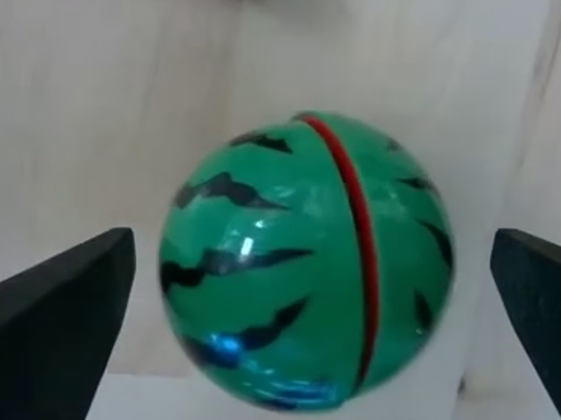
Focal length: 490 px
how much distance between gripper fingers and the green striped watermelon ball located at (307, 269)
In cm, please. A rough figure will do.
3 cm

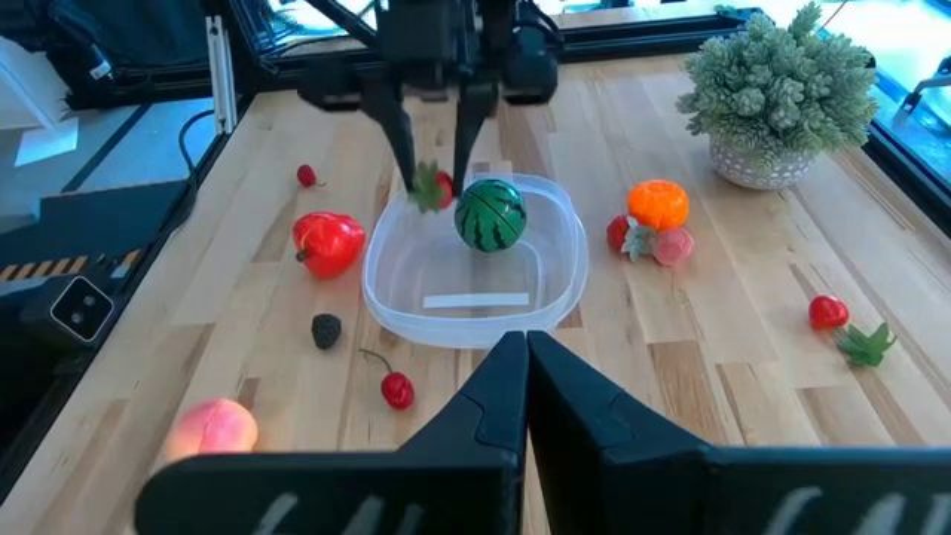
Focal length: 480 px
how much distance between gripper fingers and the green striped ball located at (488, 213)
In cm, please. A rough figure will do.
28 cm

